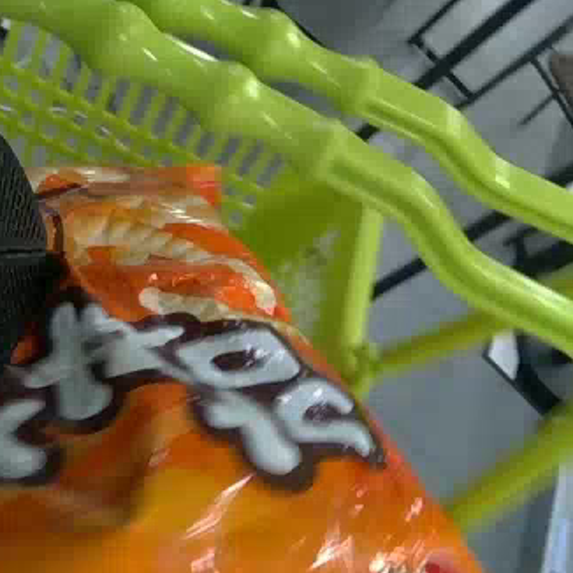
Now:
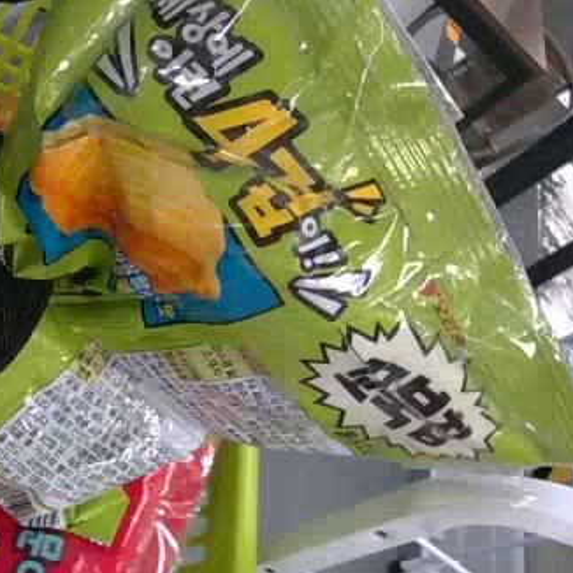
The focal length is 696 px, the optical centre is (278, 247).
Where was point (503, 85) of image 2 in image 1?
out of view
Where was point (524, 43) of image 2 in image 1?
out of view
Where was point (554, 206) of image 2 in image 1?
out of view
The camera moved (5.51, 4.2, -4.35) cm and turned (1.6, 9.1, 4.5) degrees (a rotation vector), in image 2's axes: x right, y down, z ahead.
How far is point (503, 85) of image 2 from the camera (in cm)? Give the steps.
Same point in image 1: out of view, so can't triangulate
Estimated depth ≈ 124.2 cm
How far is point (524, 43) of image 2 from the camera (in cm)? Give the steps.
Same point in image 1: out of view, so can't triangulate
Estimated depth ≈ 121.5 cm
